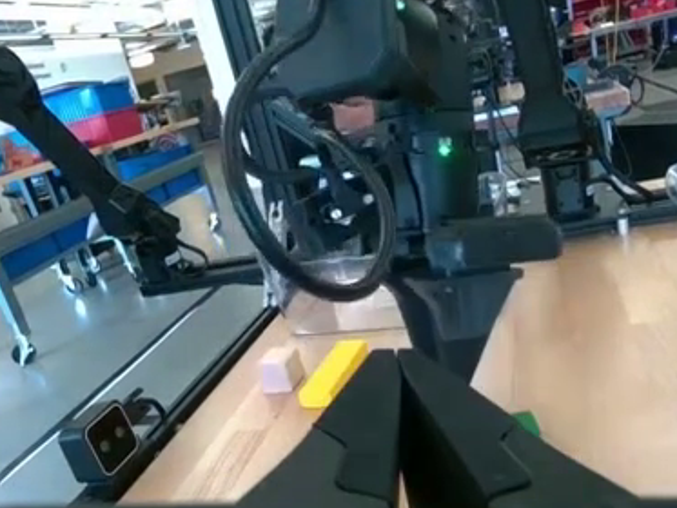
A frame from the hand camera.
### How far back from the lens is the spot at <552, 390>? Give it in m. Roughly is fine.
roughly 0.41 m

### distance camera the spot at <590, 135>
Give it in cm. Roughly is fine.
roughly 68 cm

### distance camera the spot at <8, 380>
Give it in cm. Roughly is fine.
roughly 295 cm

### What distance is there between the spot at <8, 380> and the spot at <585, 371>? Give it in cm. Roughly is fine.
roughly 319 cm

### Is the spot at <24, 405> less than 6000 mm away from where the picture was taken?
yes

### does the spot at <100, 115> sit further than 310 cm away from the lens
yes

